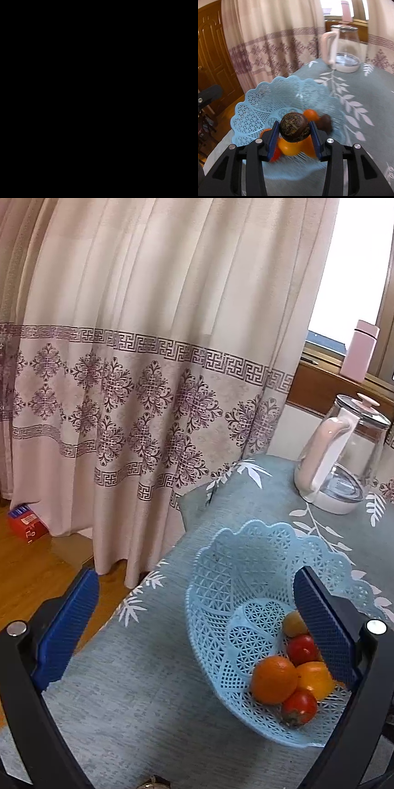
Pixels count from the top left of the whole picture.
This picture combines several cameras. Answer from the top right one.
depth from camera for the oranges seen at column 292, row 147
Use millimetres. 137
Tell me how wide the dark brown fruit seen at column 294, row 128 is. Use millimetres. 36
Please tell me whether the blue basket seen at column 259, row 105 or the dark brown fruit seen at column 294, row 128 is farther from the camera. blue basket
Checking: how far is the oranges seen at column 292, row 147 from the dark brown fruit seen at column 294, row 128, in millimetres? 58
